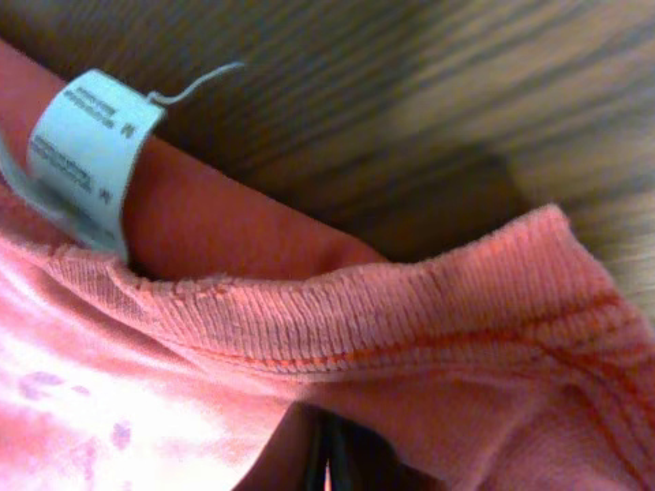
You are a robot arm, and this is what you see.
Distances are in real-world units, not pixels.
The estimated distance from point <229, 132> to point <647, 243> is 79 millimeters.
The photo places point <511, 268> at a depth of 69 millimeters.
In the real scene, point <511, 268> and point <279, 363> are separated by 48 millimeters, point to point.
Between point <229, 132> and point <647, 243>, the one lying at greater depth is point <229, 132>.
The 3D distance between point <380, 97> and point <501, 431> comes to 63 millimeters.
